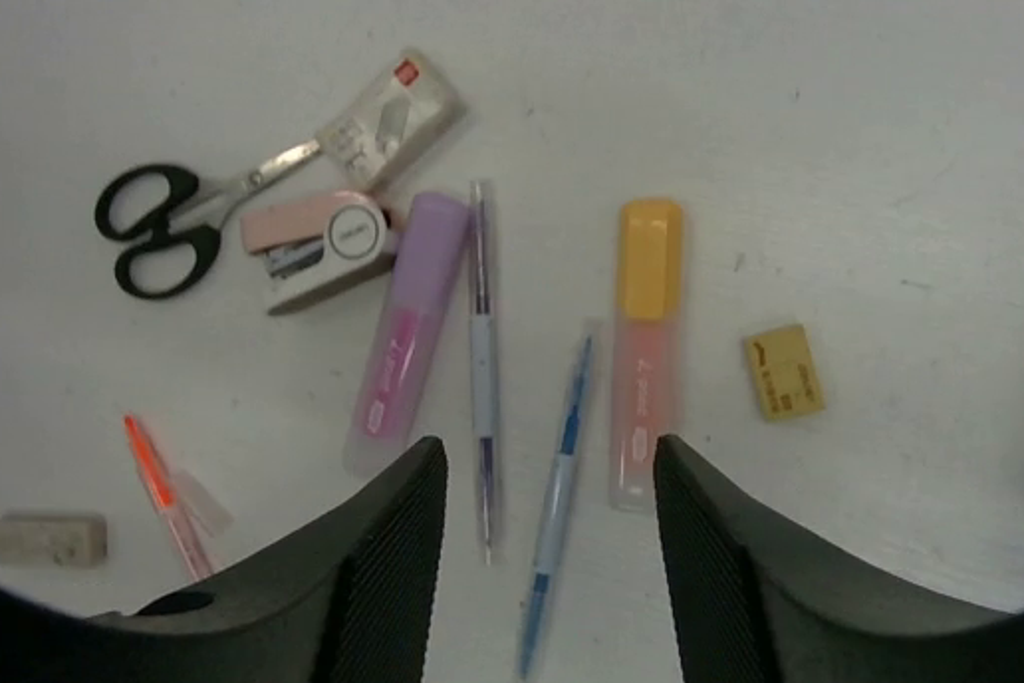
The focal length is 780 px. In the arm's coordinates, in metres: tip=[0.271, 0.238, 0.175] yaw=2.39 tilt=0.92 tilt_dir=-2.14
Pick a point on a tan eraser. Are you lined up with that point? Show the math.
Tan eraser: pixel (780, 368)
Spot straight below the gripper: (643, 399)
Gap right in the image ≈ 0.049 m
Gap up in the image ≈ 0.012 m
Image right, in the arm's axes = (cos(yaw), sin(yaw)) = (cos(2.39), sin(2.39)) = (-0.731, 0.683)
Image up, in the arm's axes = (-sin(yaw), cos(yaw)) = (-0.683, -0.731)
Move = gap right × image right + gap up × image up = 0.049 × (-0.731, 0.683) + 0.012 × (-0.683, -0.731) = (-0.044, 0.025) m
Goal = tip + move = (0.271, 0.238) + (-0.044, 0.025) = (0.227, 0.263) m
Length of the move = √((-0.044)² + 0.025²) = 0.051 m
Lined up (within 0.02 m)? 0.051 ≥ 0.02, so no
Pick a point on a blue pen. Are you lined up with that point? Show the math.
Blue pen: pixel (560, 491)
Spot straight below the gripper: (643, 399)
Gap right in the image ≈ -0.034 m
Gap up in the image ≈ -0.037 m
Image right, in the arm's axes = (cos(yaw), sin(yaw)) = (cos(2.39), sin(2.39)) = (-0.731, 0.683)
Image up, in the arm's axes = (-sin(yaw), cos(yaw)) = (-0.683, -0.731)
Move = gap right × image right + gap up × image up = -0.034 × (-0.731, 0.683) + (-0.037) × (-0.683, -0.731) = (0.050, 0.004) m
Goal = tip + move = (0.271, 0.238) + (0.050, 0.004) = (0.321, 0.242) m
Length of the move = √(0.050² + 0.004²) = 0.050 m
Lined up (within 0.02 m)? 0.050 ≥ 0.02, so no
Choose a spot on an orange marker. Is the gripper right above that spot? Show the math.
Orange marker: pixel (641, 354)
Spot straight below the gripper: (643, 399)
Gap right in the image ≈ -0.001 m
Gap up in the image ≈ 0.017 m
Image right, in the arm's axes = (cos(yaw), sin(yaw)) = (cos(2.39), sin(2.39)) = (-0.731, 0.683)
Image up, in the arm's axes = (-sin(yaw), cos(yaw)) = (-0.683, -0.731)
Move = gap right × image right + gap up × image up = -0.001 × (-0.731, 0.683) + 0.017 × (-0.683, -0.731) = (-0.011, -0.013) m
Goal = tip + move = (0.271, 0.238) + (-0.011, -0.013) = (0.260, 0.225) m
Length of the move = √((-0.011)² + (-0.013)²) = 0.017 m
Lined up (within 0.02 m)? 0.017 < 0.02, so yes
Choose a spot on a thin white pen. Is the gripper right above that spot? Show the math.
Thin white pen: pixel (485, 362)
Spot straight below the gripper: (643, 399)
Gap right in the image ≈ -0.063 m
Gap up in the image ≈ 0.013 m
Image right, in the arm's axes = (cos(yaw), sin(yaw)) = (cos(2.39), sin(2.39)) = (-0.731, 0.683)
Image up, in the arm's axes = (-sin(yaw), cos(yaw)) = (-0.683, -0.731)
Move = gap right × image right + gap up × image up = -0.063 × (-0.731, 0.683) + 0.013 × (-0.683, -0.731) = (0.037, -0.053) m
Goal = tip + move = (0.271, 0.238) + (0.037, -0.053) = (0.308, 0.185) m
Length of the move = √(0.037² + (-0.053)²) = 0.065 m
Lined up (within 0.02 m)? 0.065 ≥ 0.02, so no
